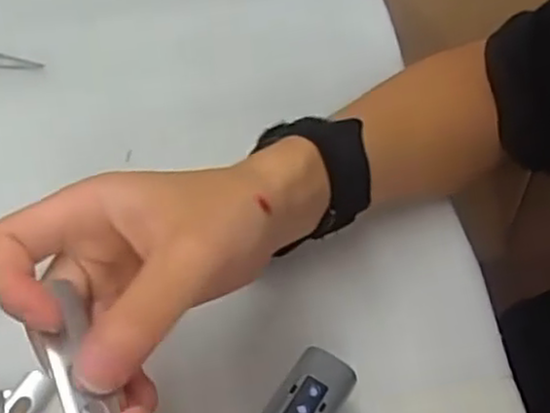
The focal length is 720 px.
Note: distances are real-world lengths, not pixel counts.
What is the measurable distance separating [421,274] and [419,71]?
0.116 meters

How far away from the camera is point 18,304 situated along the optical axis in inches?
9.64

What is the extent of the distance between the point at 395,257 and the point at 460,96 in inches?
3.77

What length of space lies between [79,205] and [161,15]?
27.9 centimetres

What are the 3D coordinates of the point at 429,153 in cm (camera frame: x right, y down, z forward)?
(8.4, -2.8, 39.6)

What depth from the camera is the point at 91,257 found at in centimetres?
27.2

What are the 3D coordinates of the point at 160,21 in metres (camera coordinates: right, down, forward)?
(-0.079, -0.126, 0.508)

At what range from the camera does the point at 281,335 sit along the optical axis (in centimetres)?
39.4

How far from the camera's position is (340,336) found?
39.4cm

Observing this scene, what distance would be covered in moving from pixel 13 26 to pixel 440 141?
11.62 inches

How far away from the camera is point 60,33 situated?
49.6 centimetres

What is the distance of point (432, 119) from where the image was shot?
15.63 inches

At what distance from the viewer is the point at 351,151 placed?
35.3 cm

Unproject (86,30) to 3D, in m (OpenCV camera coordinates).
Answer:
(-0.128, -0.118, 0.501)

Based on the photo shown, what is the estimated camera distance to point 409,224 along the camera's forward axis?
41.4 cm

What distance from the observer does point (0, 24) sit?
492mm
